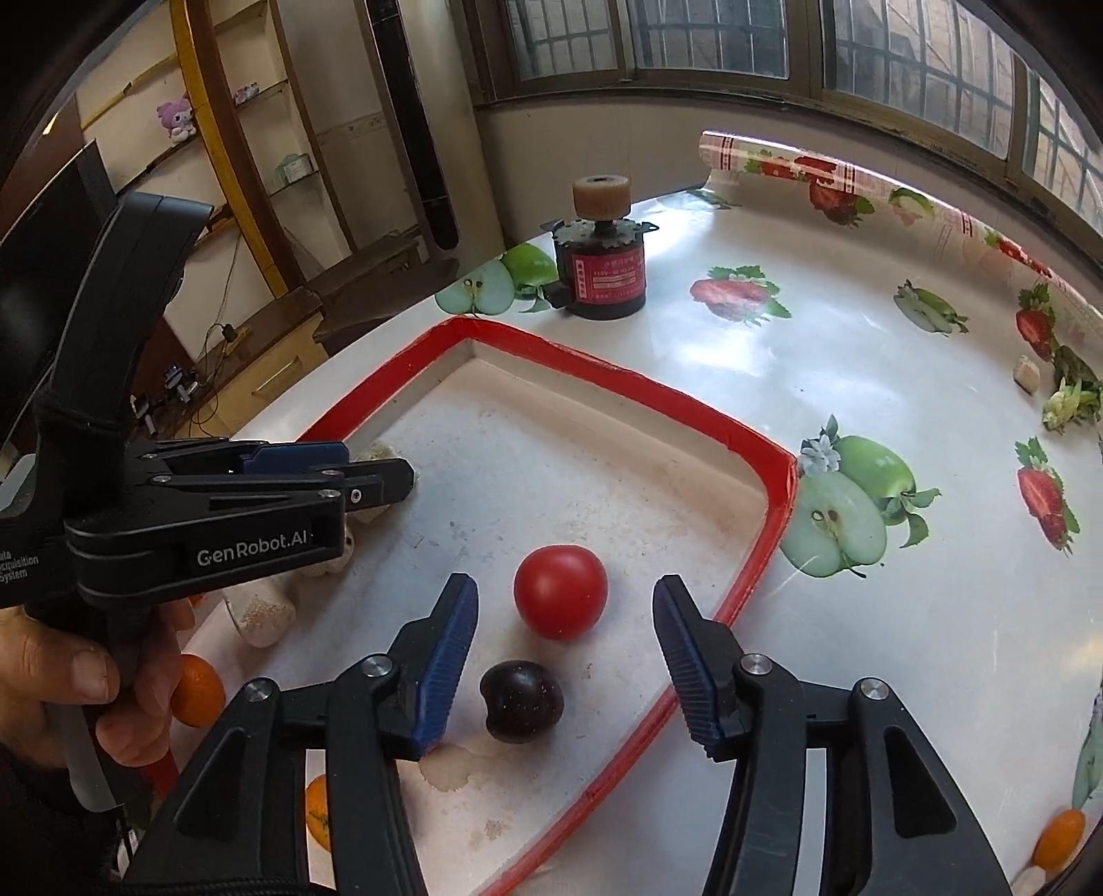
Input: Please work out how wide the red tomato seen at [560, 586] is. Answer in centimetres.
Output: 3.1 cm.
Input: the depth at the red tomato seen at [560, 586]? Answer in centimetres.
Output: 13.3 cm.
